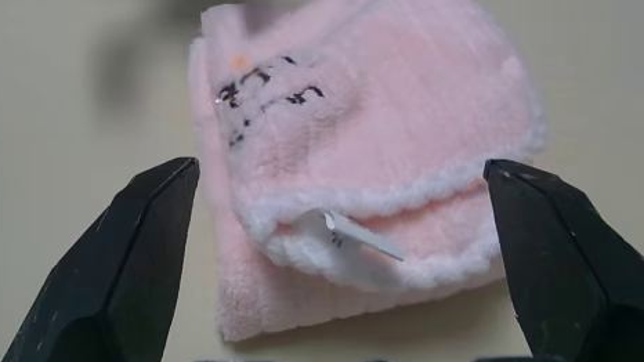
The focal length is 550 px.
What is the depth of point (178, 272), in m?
0.112
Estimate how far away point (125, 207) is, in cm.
9.8
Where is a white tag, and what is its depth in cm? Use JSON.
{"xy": [332, 225], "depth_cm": 17.3}
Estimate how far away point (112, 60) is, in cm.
28.8
